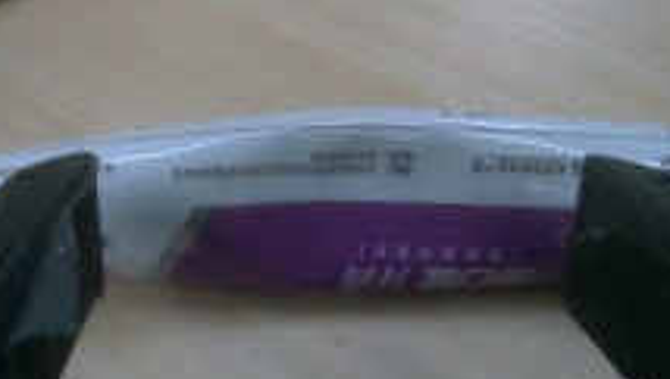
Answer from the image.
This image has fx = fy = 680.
Which is nearest the camera out of the surface at x=508, y=292 and the surface at x=26, y=264?
=> the surface at x=26, y=264
Estimate the camera's range to the tube at x=361, y=195. [centimeters]
=> 13.2 cm
farther from camera: the surface at x=292, y=230 or the surface at x=555, y=76?
=> the surface at x=555, y=76
How far is it from the surface at x=292, y=230 over to the tube at x=361, y=195 (centimeters)?
=> 1.5 cm
How far back from the lens is the surface at x=205, y=302 (centimeters)?
=> 14.4 cm
How far does the surface at x=380, y=10 lie from the point of view of this shot (centimeters)?
=> 19.6 cm
